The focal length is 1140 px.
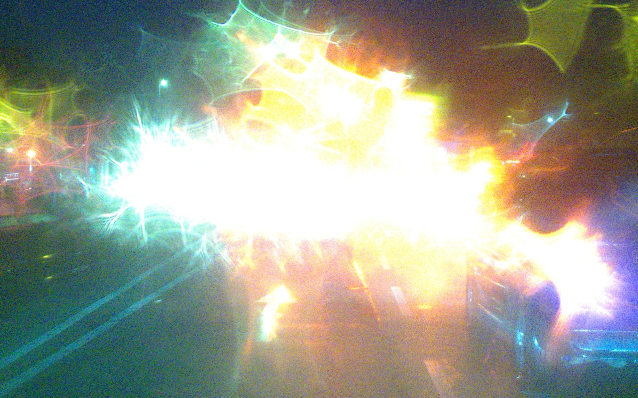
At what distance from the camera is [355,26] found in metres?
72.9

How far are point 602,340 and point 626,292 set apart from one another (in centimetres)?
32

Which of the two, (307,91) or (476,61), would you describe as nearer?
(307,91)

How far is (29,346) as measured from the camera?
32.2 ft

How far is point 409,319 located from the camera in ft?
40.1

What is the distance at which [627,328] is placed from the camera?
6.72 meters

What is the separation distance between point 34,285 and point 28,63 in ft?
109

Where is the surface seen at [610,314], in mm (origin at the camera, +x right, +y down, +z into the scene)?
(1736, 705, 6731)

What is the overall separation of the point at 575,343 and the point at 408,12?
67.1 metres

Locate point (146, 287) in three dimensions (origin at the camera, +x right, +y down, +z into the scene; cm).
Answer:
(-226, 122, 1514)

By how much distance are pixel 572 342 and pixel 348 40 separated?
67091mm

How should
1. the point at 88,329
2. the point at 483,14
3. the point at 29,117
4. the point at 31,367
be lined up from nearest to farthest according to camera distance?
the point at 31,367 → the point at 88,329 → the point at 29,117 → the point at 483,14

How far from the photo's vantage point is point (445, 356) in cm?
968

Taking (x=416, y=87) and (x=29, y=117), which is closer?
(x=29, y=117)

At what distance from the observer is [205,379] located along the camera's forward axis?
8566 mm

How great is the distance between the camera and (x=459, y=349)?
34.1 ft

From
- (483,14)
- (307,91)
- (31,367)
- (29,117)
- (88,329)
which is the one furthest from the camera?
(483,14)

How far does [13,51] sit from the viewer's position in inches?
1837

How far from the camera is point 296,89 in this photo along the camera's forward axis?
47209 mm

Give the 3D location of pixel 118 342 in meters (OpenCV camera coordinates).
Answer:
(-1.84, 1.36, 10.58)

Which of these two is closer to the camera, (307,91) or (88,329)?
(88,329)

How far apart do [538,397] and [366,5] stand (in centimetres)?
6687

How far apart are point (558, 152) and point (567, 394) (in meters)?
1.43
